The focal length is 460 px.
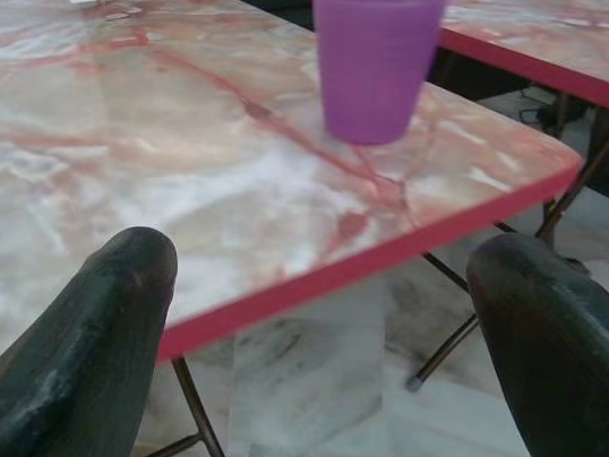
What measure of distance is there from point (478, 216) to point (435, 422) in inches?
30.29

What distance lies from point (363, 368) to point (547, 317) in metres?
0.950

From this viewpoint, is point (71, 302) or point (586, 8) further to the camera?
point (586, 8)

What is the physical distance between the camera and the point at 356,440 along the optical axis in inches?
33.49

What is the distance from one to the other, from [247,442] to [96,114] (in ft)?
2.358

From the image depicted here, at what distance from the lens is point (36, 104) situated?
0.324 metres

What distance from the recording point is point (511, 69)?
40.3 cm

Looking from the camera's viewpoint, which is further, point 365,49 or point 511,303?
point 365,49

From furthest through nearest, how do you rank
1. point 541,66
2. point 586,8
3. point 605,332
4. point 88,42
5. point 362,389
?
point 362,389, point 586,8, point 88,42, point 541,66, point 605,332

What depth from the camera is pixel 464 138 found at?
0.284m

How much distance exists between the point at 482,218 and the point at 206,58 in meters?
0.291

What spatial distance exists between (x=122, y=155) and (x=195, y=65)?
16.1 centimetres

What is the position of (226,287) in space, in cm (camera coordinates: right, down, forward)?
(-3.1, 2.3, 18.0)

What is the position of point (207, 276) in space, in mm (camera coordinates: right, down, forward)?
(-39, 19, 185)

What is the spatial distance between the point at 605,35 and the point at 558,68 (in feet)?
0.394

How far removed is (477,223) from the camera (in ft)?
0.761

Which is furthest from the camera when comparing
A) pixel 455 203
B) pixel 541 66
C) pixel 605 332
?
pixel 541 66

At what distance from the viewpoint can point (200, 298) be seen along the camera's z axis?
0.576ft

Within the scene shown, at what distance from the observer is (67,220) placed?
21.3cm

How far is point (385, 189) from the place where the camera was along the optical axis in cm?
23.7

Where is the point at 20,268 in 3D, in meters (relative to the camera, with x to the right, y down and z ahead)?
(-0.119, 0.017, 0.187)

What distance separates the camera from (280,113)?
31.1 cm

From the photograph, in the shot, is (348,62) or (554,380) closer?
(554,380)
